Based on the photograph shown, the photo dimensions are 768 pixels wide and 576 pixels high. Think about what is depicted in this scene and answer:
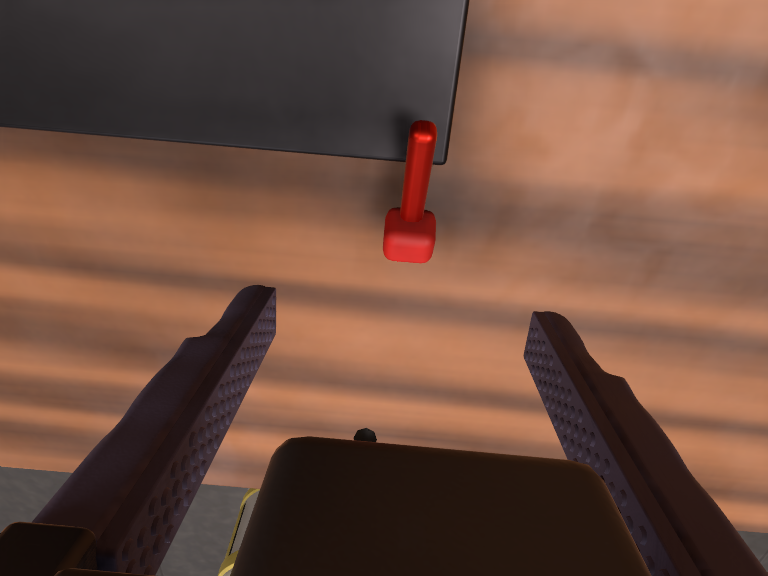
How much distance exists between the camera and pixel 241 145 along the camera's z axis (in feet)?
0.567

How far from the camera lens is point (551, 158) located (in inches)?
7.42

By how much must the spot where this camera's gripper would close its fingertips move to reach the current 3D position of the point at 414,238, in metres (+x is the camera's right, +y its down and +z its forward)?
(0.005, -0.028, 0.008)

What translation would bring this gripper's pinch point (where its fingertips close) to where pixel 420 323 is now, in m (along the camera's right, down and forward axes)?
(0.010, 0.005, 0.062)

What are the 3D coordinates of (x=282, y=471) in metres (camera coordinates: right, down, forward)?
(-0.009, 0.016, 0.045)

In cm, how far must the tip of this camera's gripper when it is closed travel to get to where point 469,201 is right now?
6.0

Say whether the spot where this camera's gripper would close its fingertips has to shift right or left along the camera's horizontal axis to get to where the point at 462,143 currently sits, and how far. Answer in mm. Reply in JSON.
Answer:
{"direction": "right", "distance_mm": 22}

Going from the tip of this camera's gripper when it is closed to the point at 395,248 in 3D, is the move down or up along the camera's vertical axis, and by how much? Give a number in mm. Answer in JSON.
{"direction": "up", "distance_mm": 25}

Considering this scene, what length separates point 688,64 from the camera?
0.557 feet

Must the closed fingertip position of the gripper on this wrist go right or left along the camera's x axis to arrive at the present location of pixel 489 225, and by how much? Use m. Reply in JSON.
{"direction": "right", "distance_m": 0.035}

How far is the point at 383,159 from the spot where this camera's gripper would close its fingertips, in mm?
55

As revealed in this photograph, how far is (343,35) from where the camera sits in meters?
0.154

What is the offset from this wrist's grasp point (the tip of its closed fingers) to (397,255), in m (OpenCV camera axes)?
(-0.001, -0.022, 0.014)

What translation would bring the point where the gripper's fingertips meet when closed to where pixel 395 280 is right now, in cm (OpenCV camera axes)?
(-0.1, -1.4, 5.1)

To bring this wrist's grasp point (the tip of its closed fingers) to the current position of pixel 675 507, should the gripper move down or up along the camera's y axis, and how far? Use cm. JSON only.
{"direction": "down", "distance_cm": 2.6}

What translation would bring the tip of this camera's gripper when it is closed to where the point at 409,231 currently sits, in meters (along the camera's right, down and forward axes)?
(0.003, -0.030, 0.008)

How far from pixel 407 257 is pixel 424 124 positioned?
51 millimetres

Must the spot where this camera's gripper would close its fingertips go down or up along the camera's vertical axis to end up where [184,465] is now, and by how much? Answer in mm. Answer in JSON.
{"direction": "down", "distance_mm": 21}
